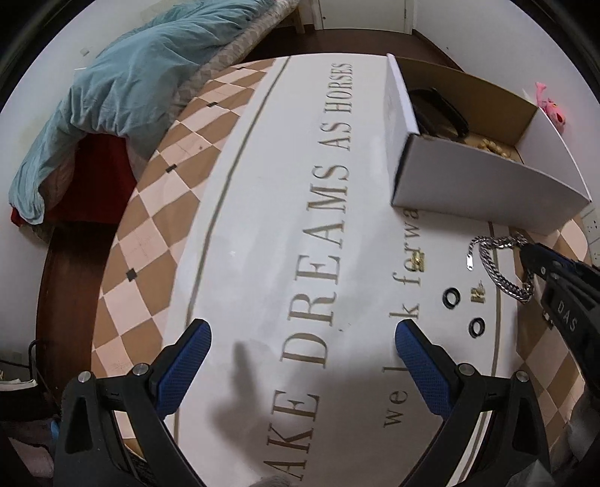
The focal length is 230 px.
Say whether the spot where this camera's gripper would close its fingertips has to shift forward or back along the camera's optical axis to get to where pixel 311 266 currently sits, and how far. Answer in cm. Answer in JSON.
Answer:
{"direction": "forward", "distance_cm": 2.0}

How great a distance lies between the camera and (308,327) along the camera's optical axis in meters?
0.137

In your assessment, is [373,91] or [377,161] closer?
[377,161]

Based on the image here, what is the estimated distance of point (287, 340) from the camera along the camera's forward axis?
136 millimetres

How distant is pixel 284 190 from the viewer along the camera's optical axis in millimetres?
174

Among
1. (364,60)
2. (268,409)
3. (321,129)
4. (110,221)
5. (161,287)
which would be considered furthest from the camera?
(110,221)

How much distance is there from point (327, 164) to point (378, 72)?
0.663 feet

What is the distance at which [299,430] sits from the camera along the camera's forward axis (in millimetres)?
114

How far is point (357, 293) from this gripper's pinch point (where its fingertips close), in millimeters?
38

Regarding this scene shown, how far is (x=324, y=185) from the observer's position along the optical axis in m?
0.171

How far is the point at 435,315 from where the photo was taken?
0.414 feet

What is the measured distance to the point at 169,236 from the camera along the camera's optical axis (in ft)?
0.583

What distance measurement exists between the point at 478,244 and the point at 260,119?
23.7 centimetres

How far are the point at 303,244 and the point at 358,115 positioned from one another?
0.149 m

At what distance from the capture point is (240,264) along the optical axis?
0.519ft

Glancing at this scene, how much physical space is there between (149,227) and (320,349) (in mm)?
189

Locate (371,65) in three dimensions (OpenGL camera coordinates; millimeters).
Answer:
(101, 275, -239)

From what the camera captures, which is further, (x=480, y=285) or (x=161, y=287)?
(x=161, y=287)

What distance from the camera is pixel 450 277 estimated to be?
0.435ft

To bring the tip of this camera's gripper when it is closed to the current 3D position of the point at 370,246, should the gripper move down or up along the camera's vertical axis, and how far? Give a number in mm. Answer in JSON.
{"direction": "up", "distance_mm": 40}

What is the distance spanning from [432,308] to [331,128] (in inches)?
6.94

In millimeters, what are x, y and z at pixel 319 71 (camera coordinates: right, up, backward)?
(24, 251, -242)

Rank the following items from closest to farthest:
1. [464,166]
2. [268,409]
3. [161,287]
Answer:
[464,166] < [268,409] < [161,287]

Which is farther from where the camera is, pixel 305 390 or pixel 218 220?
pixel 218 220

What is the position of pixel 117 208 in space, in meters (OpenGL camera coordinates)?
(-0.458, 0.114, -0.429)

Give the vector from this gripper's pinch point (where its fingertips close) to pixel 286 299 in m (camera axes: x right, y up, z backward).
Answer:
(-0.010, 0.006, -0.015)

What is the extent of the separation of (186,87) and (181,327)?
434 mm
